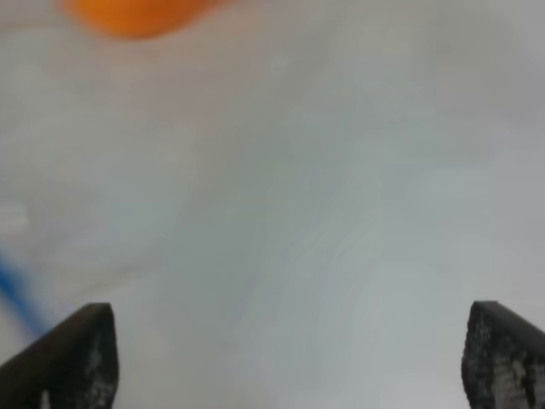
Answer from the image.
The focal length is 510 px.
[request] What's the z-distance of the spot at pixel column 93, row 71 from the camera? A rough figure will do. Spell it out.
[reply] Two hundred sixty-three millimetres
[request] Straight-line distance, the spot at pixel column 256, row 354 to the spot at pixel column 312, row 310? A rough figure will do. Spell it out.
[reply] Forty-five millimetres
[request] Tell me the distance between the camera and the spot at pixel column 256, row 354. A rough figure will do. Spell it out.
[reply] Two hundred sixty-seven millimetres
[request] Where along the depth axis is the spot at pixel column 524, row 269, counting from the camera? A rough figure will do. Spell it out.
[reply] One hundred ninety-five millimetres
